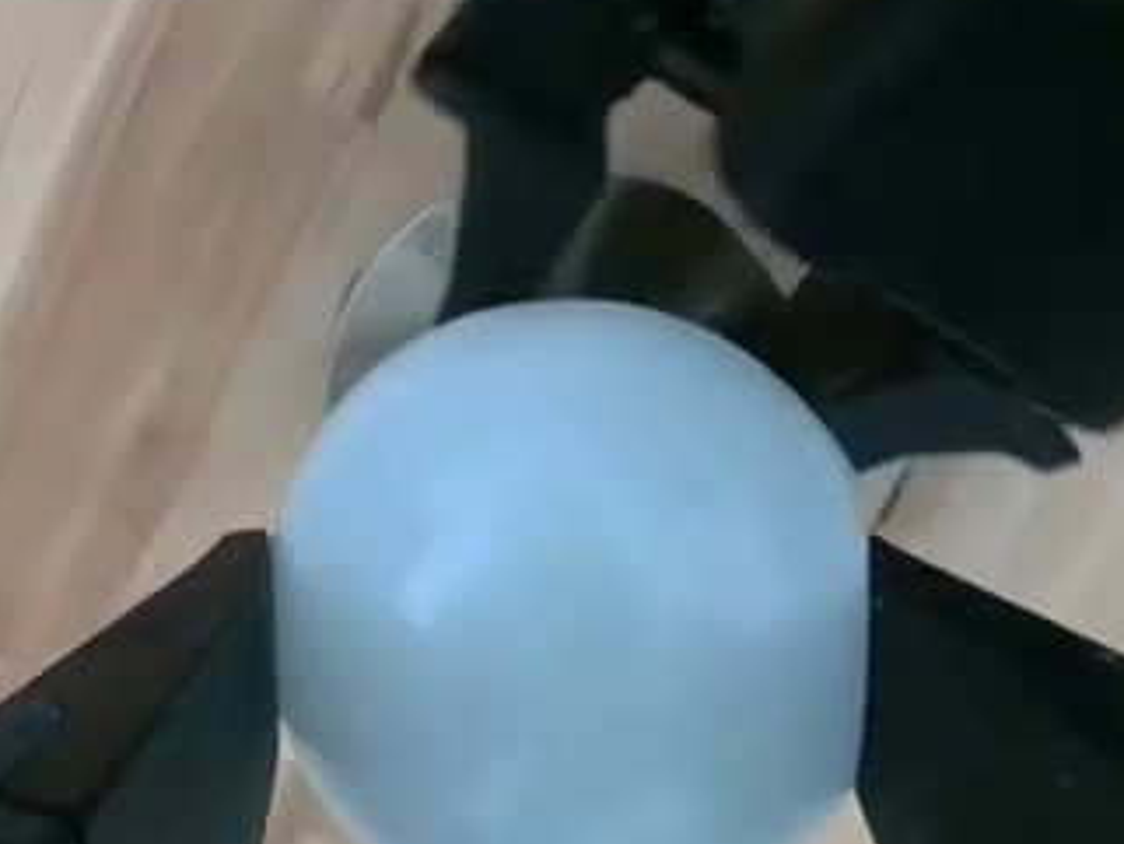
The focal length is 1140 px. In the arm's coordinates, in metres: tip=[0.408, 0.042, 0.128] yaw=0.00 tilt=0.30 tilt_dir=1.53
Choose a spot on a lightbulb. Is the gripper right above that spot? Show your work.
Lightbulb: at (579, 555)
Going straight down, the gripper lands at: (555, 582)
Error right in the image ~ 0.000 m
Error up in the image ~ 0.007 m
Image right, in the arm's axes = (cos(yaw), sin(yaw)) = (cos(0.00), sin(0.00)) = (1.000, 0.000)
Image up, in the arm's axes = (-sin(yaw), cos(yaw)) = (0.000, 1.000)
Move = error right * image right + error up * image up = 0.000 * (1.000, 0.000) + 0.007 * (0.000, 1.000) = (0.000, 0.007) m
Goal = tip + move = (0.408, 0.042) + (0.000, 0.007) = (0.408, 0.049) m
Distance to move = sqrt(0.000**2 + 0.007**2) = 0.007 m
Lined up (within 0.02 m)? 0.007 < 0.02, so yes
